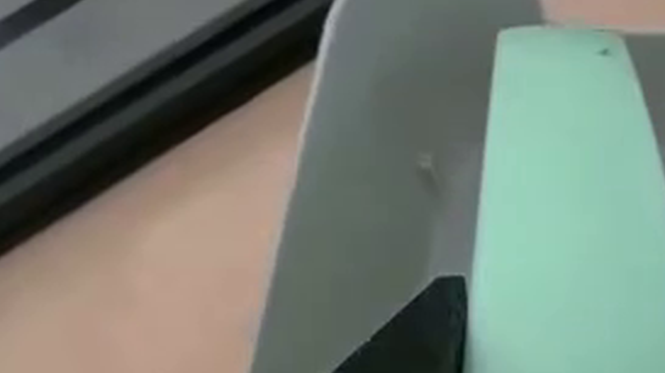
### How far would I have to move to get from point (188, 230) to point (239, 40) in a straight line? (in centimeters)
6.0 centimeters

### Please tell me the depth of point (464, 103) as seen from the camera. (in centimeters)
19.7 centimeters

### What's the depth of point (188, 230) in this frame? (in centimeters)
24.9 centimeters

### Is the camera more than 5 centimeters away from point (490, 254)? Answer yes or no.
yes

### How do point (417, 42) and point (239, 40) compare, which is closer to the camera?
point (417, 42)

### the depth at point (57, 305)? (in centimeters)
25.3 centimeters

